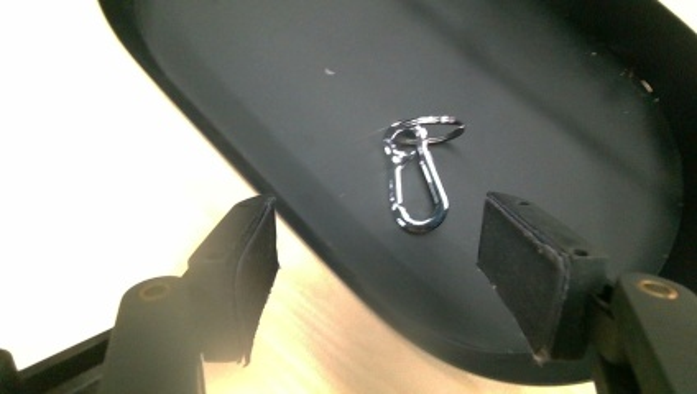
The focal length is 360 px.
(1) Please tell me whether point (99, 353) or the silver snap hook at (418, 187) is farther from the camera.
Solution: the silver snap hook at (418, 187)
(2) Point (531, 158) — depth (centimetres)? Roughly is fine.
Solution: 16 centimetres
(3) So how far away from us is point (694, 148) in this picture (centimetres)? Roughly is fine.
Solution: 15 centimetres
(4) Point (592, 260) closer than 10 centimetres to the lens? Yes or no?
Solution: yes
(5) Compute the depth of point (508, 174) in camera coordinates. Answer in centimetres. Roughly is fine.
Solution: 16 centimetres
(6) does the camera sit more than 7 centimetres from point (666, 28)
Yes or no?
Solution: yes
